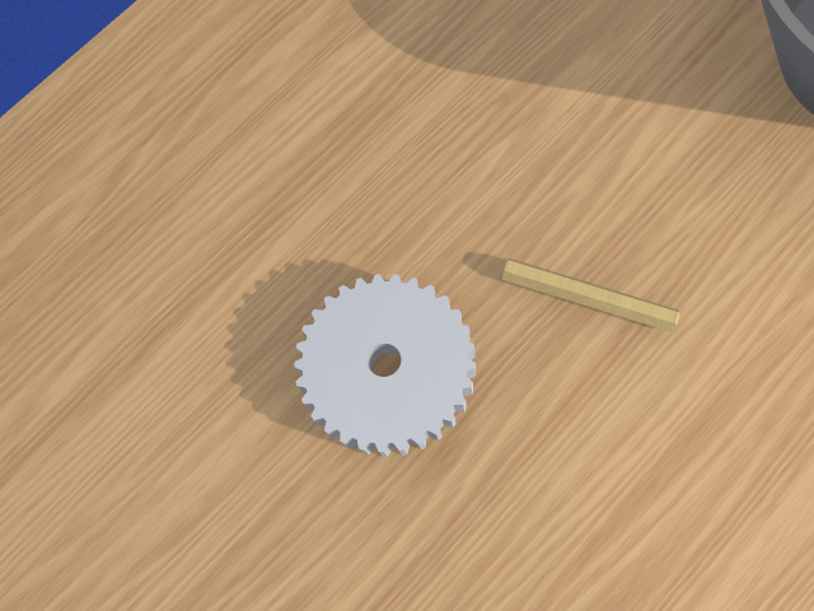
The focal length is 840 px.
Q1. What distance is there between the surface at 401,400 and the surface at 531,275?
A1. 2.2 inches

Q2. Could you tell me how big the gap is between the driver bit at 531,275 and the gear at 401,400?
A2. 0.7 inches

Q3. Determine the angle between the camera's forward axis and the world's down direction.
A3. 18 deg

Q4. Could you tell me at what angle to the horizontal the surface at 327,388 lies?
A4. 0 deg

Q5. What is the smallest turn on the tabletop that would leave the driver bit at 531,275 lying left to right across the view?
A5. 20 deg

